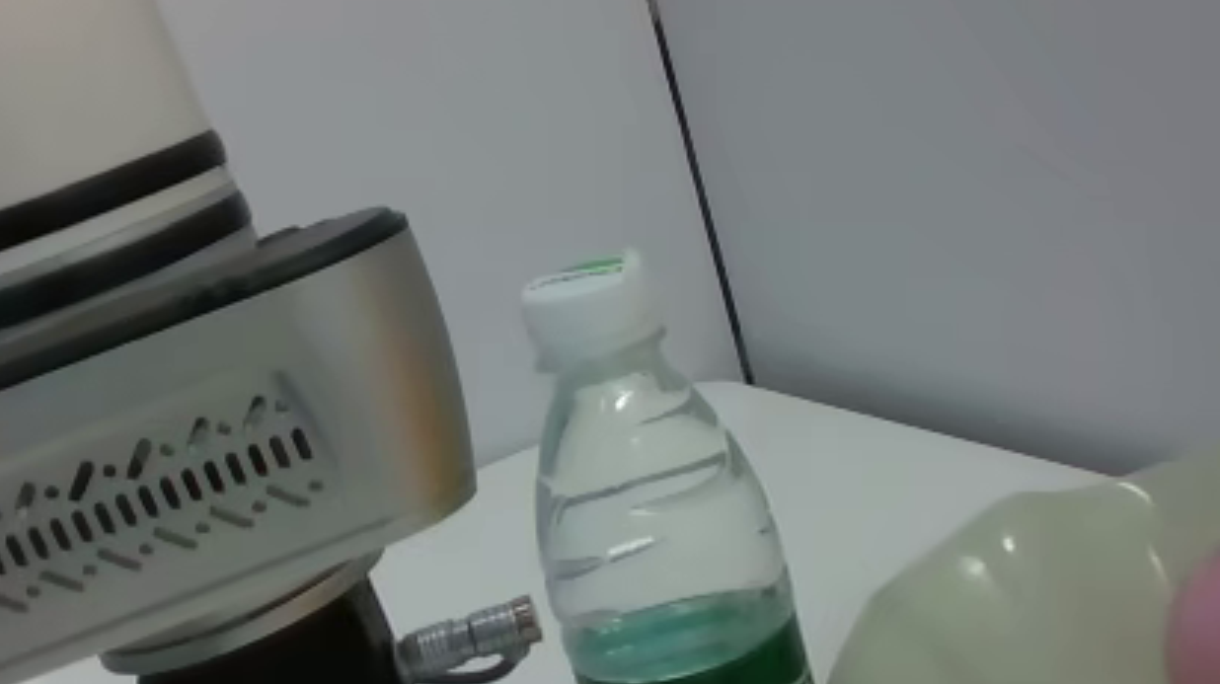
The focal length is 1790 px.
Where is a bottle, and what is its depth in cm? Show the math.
Position in the image: (664, 567)
Opposite edges: (563, 636), (785, 573)
Size in the image = √((785 − 563)² + (636 − 573)²) = 231 px
True size ≈ 5.7 cm
Depth = focal length × true size / size in the image = 1790 × 5.7 / 231 = 44.2 cm
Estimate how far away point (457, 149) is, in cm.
88.5
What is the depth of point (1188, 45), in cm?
58.9
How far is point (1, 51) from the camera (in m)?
0.245
